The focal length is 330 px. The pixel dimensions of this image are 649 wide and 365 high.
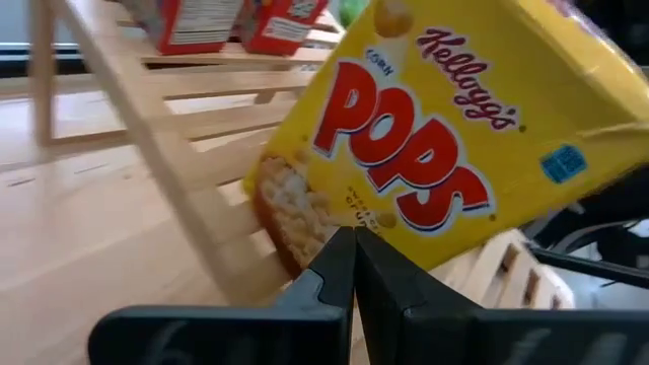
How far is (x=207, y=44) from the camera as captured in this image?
189 millimetres

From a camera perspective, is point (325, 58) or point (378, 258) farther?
point (325, 58)

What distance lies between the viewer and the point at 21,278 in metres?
0.224

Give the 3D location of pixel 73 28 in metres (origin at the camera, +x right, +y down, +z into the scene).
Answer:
(-0.124, -0.077, 0.159)

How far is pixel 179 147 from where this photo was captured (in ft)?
0.486

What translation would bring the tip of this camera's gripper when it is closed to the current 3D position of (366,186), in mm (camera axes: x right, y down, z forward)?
(4, -19, 10)

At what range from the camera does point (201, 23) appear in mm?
177

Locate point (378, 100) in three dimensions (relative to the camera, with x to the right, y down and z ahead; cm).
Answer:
(1.7, -2.8, 11.0)

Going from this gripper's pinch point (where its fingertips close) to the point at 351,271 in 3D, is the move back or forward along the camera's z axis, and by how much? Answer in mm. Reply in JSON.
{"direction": "back", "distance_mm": 37}

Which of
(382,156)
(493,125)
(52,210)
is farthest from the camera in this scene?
(52,210)

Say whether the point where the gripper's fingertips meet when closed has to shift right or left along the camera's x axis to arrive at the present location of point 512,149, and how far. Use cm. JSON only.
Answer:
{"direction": "right", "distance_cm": 4.2}

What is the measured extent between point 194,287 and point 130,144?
0.158 m

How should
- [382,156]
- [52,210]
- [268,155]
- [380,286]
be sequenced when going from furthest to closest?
[52,210]
[268,155]
[382,156]
[380,286]

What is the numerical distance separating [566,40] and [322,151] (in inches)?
3.14

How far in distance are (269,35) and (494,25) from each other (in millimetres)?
165

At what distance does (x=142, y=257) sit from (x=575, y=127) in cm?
30.0

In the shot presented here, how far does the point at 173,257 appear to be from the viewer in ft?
0.947

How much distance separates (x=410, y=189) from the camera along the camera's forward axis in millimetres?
110

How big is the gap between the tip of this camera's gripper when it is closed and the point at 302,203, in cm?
3.5

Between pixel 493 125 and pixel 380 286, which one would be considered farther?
pixel 493 125

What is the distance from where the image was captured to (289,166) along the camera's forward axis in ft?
0.450

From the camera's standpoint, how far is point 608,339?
3.6cm

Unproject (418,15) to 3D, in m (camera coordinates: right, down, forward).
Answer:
(0.027, -0.050, 0.096)

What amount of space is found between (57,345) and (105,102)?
0.229 m

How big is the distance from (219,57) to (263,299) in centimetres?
14.5

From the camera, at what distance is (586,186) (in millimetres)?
85

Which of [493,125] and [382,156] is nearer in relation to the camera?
[493,125]
